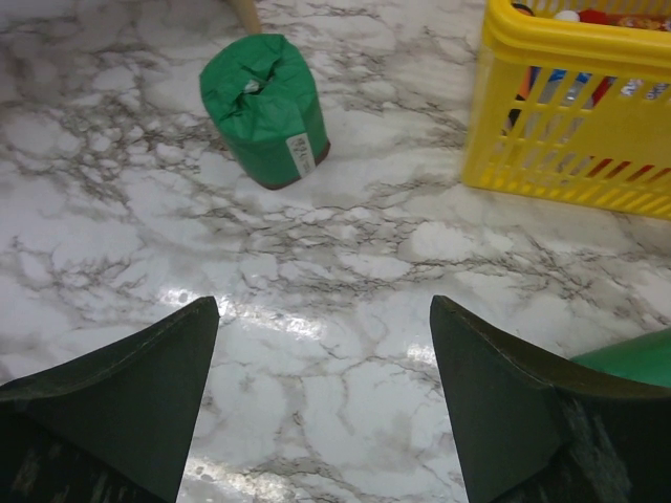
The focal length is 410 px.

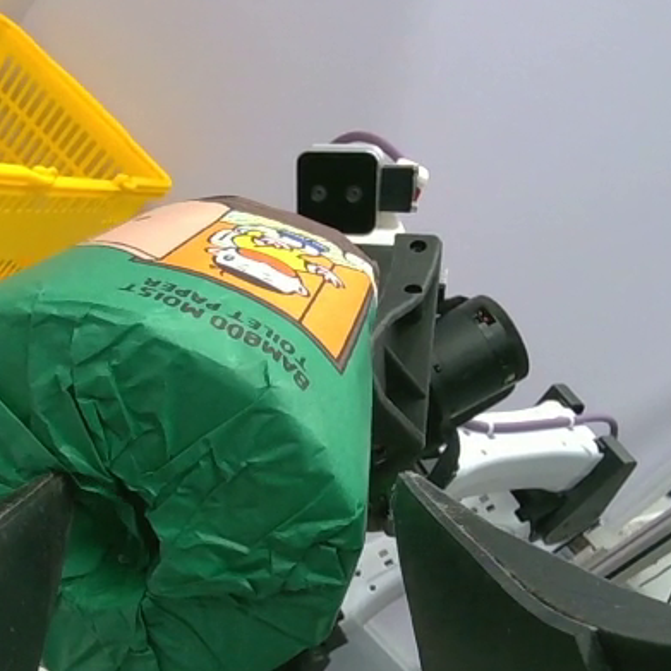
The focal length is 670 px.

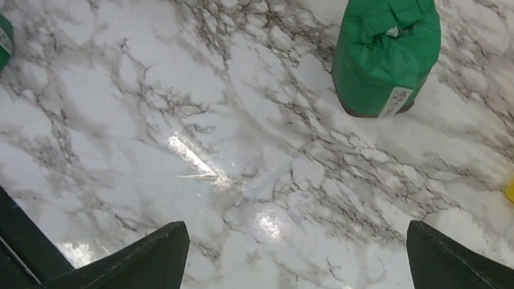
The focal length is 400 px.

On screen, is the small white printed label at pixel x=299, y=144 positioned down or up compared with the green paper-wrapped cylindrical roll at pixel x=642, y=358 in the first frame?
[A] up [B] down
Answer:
A
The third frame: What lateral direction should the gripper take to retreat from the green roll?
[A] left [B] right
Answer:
A
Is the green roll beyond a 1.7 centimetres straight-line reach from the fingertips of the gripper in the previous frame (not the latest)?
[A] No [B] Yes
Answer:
B
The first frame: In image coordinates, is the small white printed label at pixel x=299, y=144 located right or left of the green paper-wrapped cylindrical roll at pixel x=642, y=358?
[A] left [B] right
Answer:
A
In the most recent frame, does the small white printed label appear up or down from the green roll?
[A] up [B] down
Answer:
B
